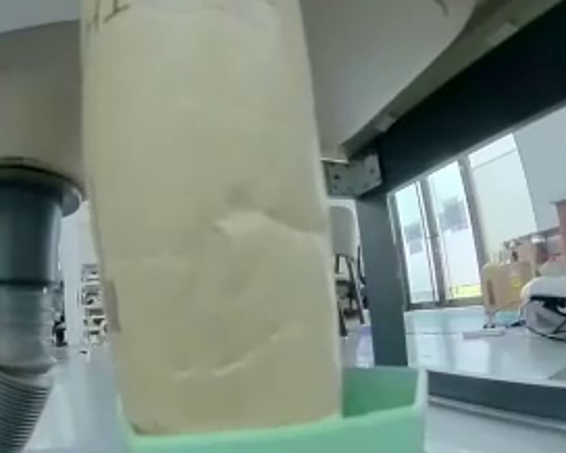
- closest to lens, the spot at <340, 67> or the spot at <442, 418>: The spot at <340, 67>.
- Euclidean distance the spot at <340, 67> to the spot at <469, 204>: 488.6cm.
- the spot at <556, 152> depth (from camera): 282.6cm.
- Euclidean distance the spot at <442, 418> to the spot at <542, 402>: 8.8cm.
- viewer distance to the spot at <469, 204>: 425.8cm.
